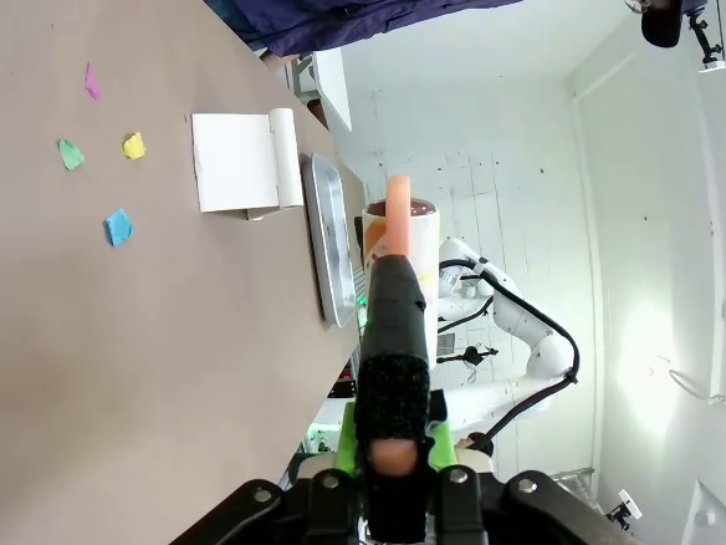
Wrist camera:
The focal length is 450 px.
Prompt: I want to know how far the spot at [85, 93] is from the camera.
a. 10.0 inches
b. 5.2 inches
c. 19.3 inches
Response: a.

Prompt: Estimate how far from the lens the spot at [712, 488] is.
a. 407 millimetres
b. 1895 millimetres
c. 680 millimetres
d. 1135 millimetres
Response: b.

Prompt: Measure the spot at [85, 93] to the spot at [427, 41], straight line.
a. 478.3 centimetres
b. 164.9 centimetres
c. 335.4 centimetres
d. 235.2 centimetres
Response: c.

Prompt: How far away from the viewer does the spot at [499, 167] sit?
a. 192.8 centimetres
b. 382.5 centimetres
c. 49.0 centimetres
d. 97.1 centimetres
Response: b.

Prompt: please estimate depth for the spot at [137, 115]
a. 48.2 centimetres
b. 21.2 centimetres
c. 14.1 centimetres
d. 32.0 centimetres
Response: d.

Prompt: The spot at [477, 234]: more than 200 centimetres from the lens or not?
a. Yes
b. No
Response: a.

